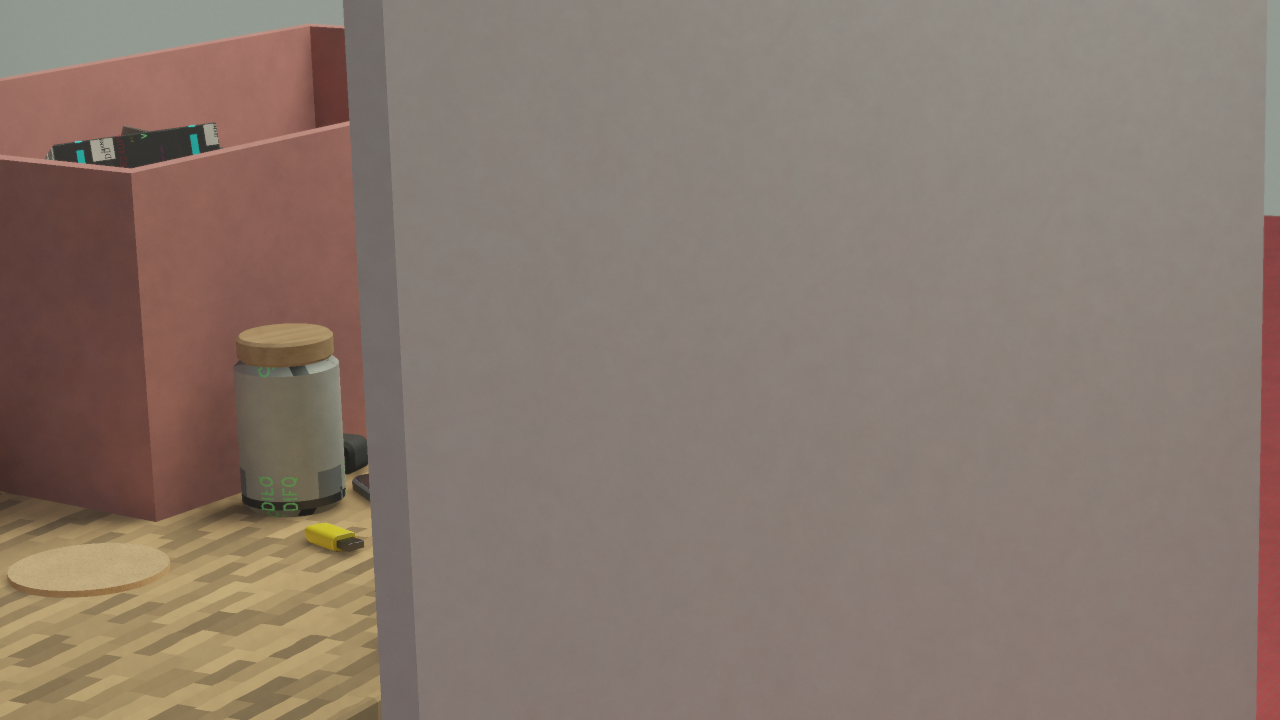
Q1. Check: the jar located at x=289, y=420 nearer than 4.2 meters to camera? Return JSON.
A1. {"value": true}

Q2. Work out how far the coaster located at x=88, y=570 is from pixel x=48, y=142. Measure in m. Return JSON.
A2. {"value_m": 0.61}

Q3. Compare the depth of pixel x=48, y=142 and the USB stick located at x=333, y=537; which is closer to the camera? Return JSON.
A3. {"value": "USB stick located at x=333, y=537"}

Q4. Camera-to-coaster located at x=88, y=570 range in m? Return JSON.
A4. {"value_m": 1.79}

Q5. how far away is pixel x=213, y=148 from the camera in this shot
Measure in m. Return JSON.
A5. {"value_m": 2.08}

Q6. Less than 5 meters from the camera: is that where pixel x=33, y=460 is? Return JSON.
A6. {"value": true}

Q7. Is the separation between pixel x=230, y=208 and the camera under 1 meter? Return JSON.
A7. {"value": false}

